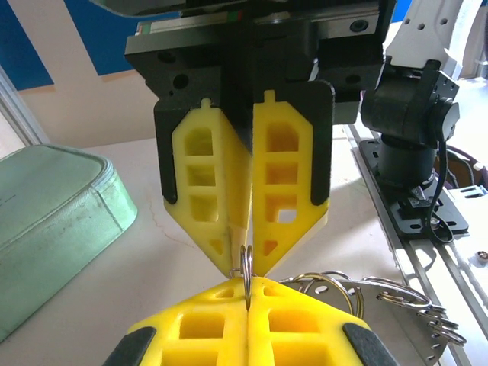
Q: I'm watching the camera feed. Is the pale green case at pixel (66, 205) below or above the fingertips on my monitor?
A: Above
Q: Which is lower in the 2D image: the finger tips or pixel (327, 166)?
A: The finger tips
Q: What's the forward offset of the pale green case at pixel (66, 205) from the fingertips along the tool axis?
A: 22.6 cm
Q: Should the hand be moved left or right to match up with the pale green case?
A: Left
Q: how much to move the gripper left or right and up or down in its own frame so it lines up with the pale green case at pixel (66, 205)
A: Left: 20.7 cm, then down: 10.0 cm
